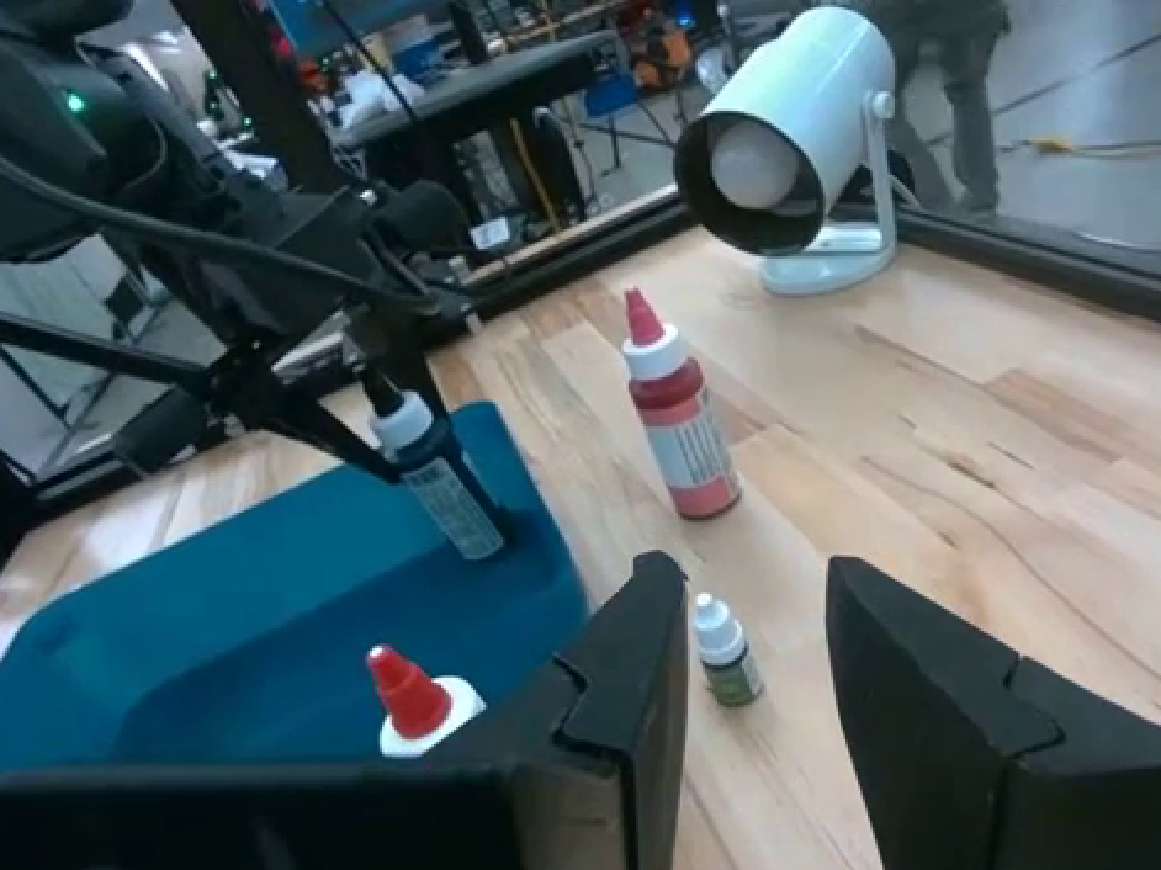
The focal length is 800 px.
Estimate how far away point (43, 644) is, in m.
0.384
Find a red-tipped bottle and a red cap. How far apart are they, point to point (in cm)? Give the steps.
Red-tipped bottle: at (669, 393), depth ≈ 36.1 cm
Red cap: at (417, 703), depth ≈ 20.1 cm
Gap in the image plane ≈ 10.8 cm
Depth gap = 36.1 − 20.1 = 16.0 cm
Straight-line distance = √(gap in the image plane² + depth gap²) = √(10.8² + 16.0²) = 19.3 cm
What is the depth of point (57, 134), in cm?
24.3
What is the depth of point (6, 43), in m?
0.258
